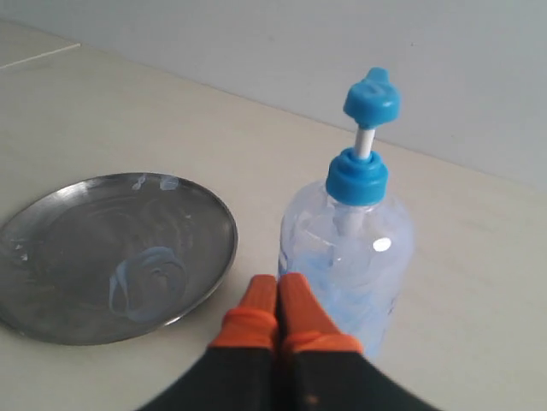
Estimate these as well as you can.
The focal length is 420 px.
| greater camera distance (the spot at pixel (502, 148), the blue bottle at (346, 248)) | The spot at pixel (502, 148). |
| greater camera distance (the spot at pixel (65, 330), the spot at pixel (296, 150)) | The spot at pixel (296, 150). |
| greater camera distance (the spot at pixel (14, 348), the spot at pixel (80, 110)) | The spot at pixel (80, 110). |
